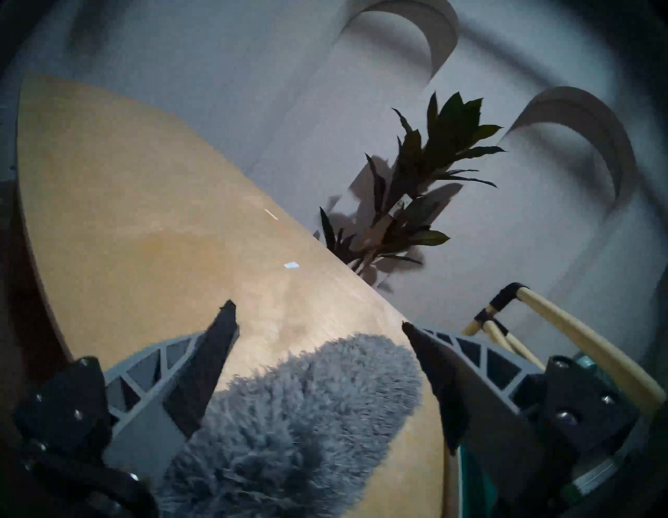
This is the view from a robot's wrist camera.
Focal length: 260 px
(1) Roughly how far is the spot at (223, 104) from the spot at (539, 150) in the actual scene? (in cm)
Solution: That's roughly 207.0 centimetres.
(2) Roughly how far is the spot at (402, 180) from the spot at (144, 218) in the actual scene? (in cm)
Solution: That's roughly 108.2 centimetres.
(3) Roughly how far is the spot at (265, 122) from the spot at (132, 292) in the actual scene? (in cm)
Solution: That's roughly 179.4 centimetres.
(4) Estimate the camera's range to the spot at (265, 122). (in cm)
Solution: 168.5 centimetres.
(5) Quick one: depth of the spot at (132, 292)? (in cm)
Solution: The spot at (132, 292) sits about 21.3 centimetres away.
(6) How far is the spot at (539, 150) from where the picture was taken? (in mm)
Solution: Somewhere near 1289 millimetres.
